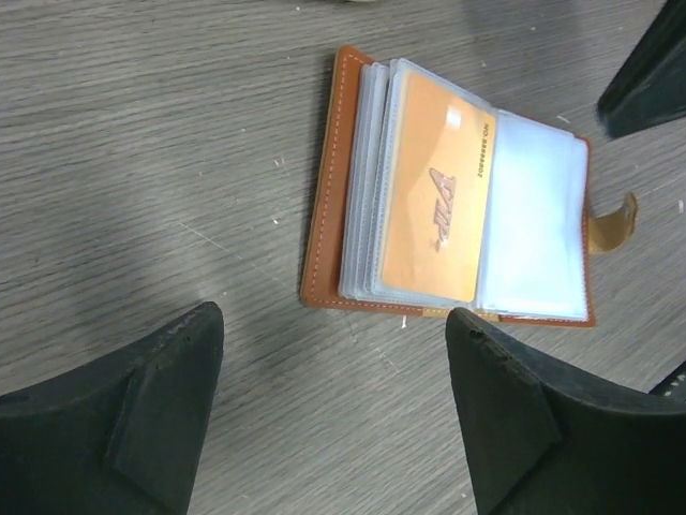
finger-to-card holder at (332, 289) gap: 1.3 inches
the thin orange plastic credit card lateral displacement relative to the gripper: 1.7 inches to the right
